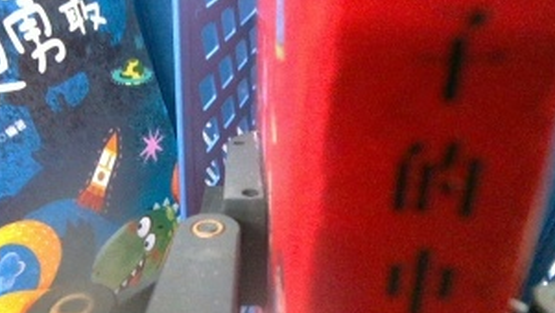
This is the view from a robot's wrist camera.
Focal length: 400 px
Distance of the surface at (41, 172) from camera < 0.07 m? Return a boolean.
false
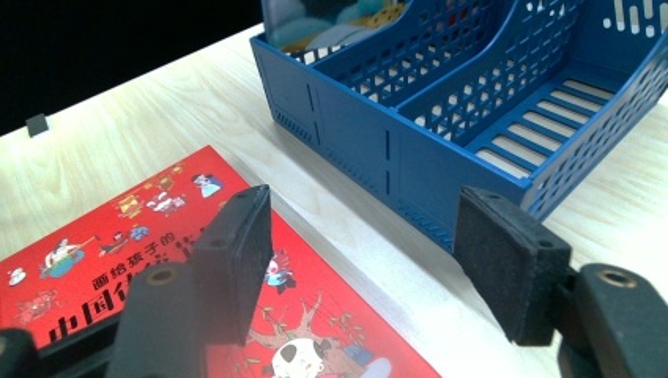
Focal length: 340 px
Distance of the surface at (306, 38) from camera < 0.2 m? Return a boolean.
false
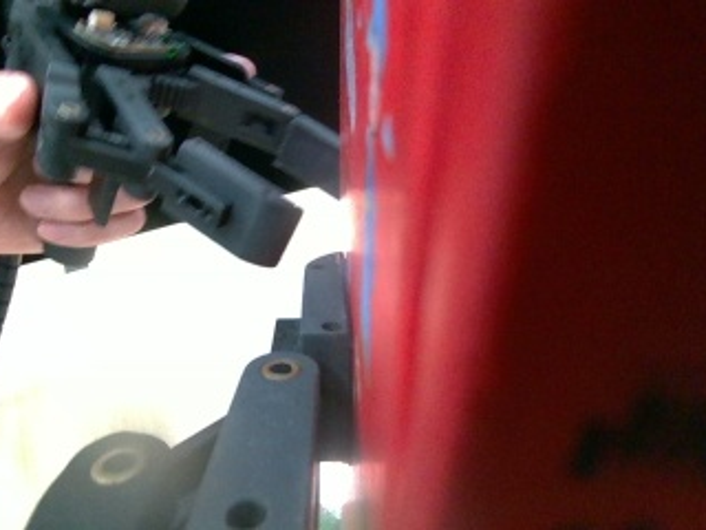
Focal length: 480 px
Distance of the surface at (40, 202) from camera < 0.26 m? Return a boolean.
true
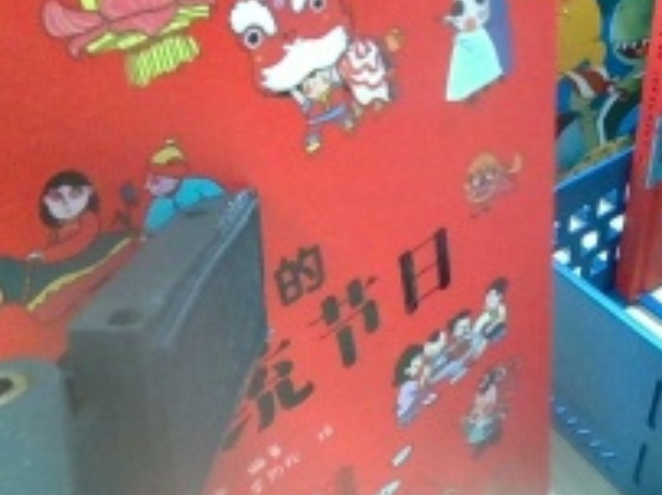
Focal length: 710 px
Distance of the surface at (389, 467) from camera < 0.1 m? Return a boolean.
false
